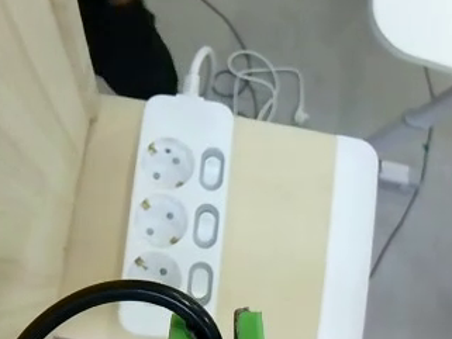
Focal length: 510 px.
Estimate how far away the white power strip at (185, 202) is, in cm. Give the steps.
Real size: about 6.8 cm
Endpoints: (131, 197), (225, 207)
Size in pixels = sqrt((225 - 131)^2 + (207 - 197)^2) = 95 px
Depth = focal length * real size / size in pixels = 510 * 6.8 / 95 = 36.5 cm
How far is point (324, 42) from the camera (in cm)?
145.6
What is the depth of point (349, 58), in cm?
145.9
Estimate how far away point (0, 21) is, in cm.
15.8
